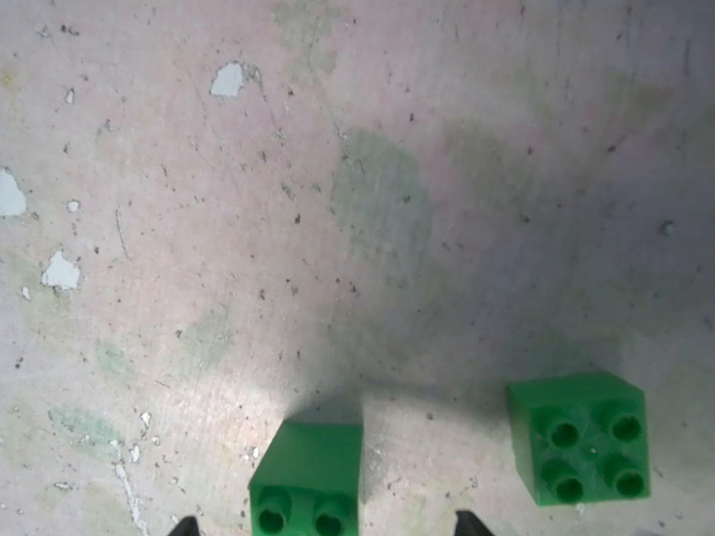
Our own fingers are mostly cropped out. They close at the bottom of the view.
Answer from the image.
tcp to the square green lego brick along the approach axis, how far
0.9 cm

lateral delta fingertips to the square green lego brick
0.3 cm to the left

